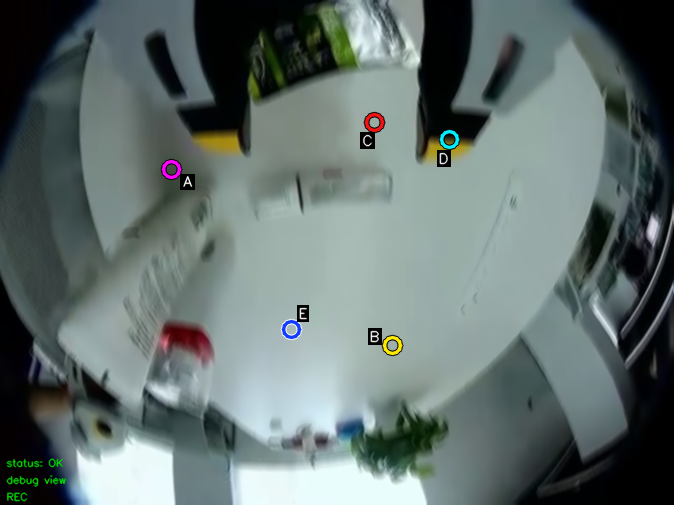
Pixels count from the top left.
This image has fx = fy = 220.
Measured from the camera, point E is 12.4 inches away.
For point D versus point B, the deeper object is point B.
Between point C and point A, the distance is 7.8 inches.
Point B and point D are 15.5 inches apart.
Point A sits 6.4 inches from the camera.
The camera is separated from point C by 6.9 inches.
